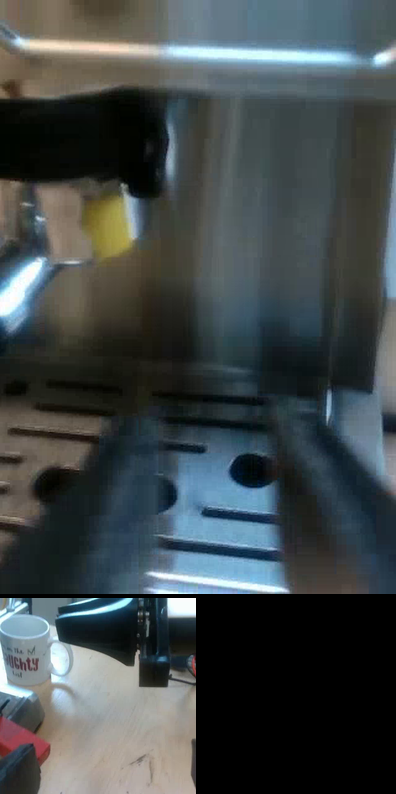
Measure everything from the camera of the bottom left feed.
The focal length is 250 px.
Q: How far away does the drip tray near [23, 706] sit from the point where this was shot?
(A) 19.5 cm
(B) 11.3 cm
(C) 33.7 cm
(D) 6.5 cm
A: (C) 33.7 cm
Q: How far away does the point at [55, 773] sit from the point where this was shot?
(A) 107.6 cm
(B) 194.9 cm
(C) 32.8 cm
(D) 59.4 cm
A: (C) 32.8 cm
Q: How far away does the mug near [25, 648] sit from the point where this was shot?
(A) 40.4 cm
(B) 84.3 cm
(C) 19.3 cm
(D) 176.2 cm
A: (A) 40.4 cm
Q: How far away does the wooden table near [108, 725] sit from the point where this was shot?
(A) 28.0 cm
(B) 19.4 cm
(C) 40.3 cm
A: (C) 40.3 cm
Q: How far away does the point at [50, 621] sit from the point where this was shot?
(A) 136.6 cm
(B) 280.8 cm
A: (A) 136.6 cm
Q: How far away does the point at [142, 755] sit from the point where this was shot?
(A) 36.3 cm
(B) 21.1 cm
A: (A) 36.3 cm
